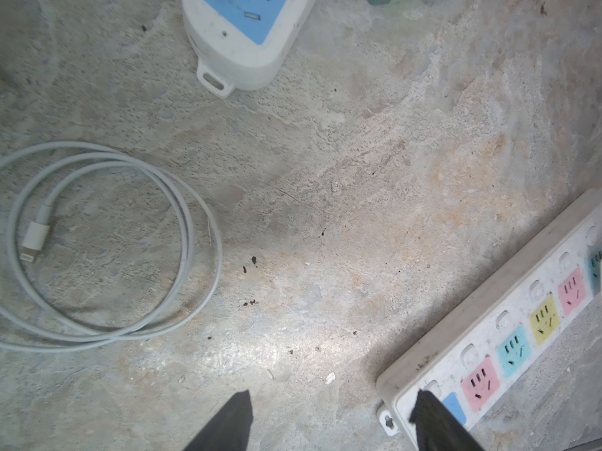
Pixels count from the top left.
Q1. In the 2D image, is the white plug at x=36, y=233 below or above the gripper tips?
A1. Above.

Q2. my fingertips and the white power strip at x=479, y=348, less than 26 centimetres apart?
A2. Yes.

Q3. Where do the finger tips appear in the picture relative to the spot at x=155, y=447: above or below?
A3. Above.

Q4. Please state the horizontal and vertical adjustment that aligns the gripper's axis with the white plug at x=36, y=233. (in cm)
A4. 15 to the left / 4 up

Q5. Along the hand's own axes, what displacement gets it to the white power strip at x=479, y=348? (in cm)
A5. 11 to the right / 7 down / 9 forward

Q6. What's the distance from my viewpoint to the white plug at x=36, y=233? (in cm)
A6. 13

